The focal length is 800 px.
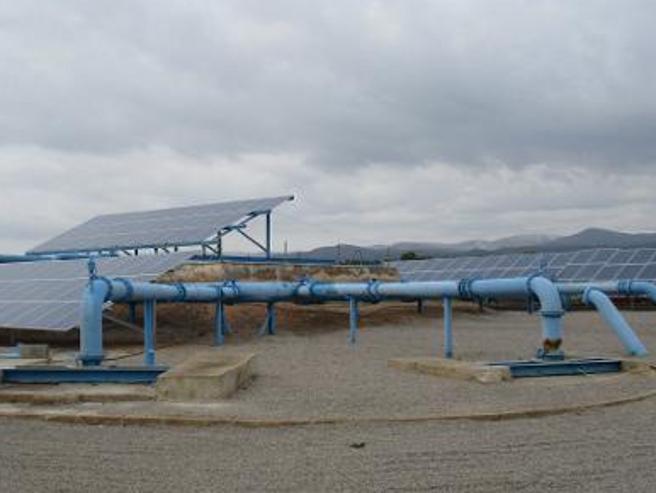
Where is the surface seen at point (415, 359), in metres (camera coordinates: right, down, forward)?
(1.51, 1.98, 14.06)

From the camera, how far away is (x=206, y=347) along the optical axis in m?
19.0

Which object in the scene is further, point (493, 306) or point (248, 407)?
point (493, 306)

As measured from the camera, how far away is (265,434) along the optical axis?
28.6 ft

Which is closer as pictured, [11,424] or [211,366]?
[11,424]

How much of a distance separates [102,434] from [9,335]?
539 inches

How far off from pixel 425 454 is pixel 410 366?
6.15 m

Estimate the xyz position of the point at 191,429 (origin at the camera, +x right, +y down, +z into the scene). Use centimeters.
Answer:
(-158, 211, 903)

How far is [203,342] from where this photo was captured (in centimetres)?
2028

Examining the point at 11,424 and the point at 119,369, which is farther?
the point at 119,369

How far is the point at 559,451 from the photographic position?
793 cm

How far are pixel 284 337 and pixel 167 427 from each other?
12.3 meters

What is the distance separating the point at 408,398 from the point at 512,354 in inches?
240

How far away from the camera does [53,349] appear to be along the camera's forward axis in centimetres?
1817

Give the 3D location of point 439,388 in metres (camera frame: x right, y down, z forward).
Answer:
(1.60, 2.07, 11.69)

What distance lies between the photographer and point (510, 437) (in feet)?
28.1

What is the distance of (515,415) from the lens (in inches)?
380

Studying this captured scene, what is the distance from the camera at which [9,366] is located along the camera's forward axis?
12154 mm

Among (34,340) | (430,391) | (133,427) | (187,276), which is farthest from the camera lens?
(187,276)

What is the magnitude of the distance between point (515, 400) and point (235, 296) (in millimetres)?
10202

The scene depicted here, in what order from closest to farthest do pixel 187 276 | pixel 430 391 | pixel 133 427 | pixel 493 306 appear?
pixel 133 427, pixel 430 391, pixel 187 276, pixel 493 306

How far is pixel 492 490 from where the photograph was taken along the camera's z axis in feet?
21.5

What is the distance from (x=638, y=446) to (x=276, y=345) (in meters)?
11.7
